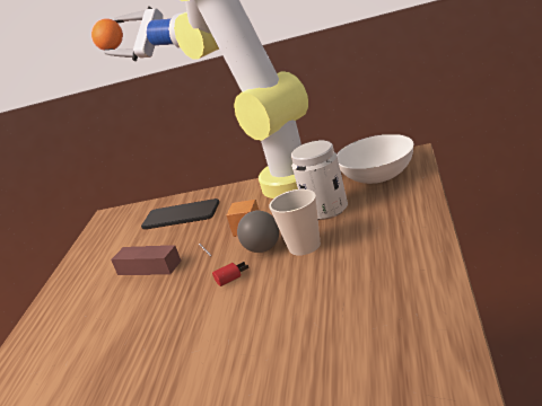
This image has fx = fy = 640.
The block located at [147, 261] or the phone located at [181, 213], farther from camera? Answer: phone
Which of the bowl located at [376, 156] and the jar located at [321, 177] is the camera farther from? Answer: bowl
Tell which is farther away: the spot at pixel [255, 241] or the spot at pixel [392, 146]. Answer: spot at pixel [392, 146]
